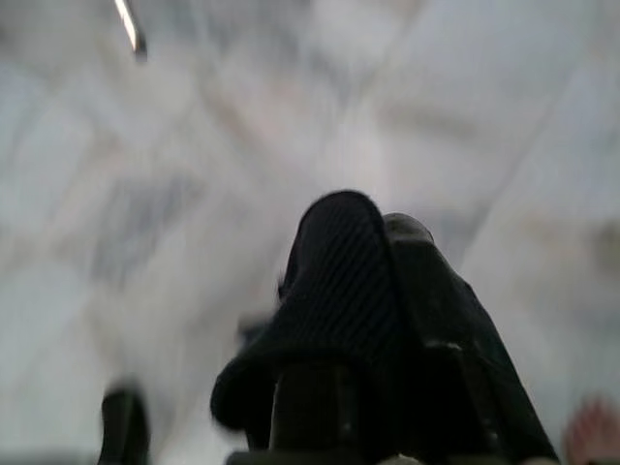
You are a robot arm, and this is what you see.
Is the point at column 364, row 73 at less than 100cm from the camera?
yes
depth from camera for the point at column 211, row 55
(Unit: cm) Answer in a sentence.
The depth of the point at column 211, row 55 is 80.2cm.
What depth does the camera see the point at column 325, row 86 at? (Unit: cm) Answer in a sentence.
Looking through the camera, the point at column 325, row 86 is about 76.3cm away.
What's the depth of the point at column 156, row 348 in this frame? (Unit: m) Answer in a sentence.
The camera is separated from the point at column 156, row 348 by 0.669m.
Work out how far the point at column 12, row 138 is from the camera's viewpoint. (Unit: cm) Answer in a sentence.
Seen from the camera, the point at column 12, row 138 lies at a depth of 82.0cm.
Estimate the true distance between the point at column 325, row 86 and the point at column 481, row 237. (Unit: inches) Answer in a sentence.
Between the point at column 325, row 86 and the point at column 481, row 237, the distance is 15.9in.
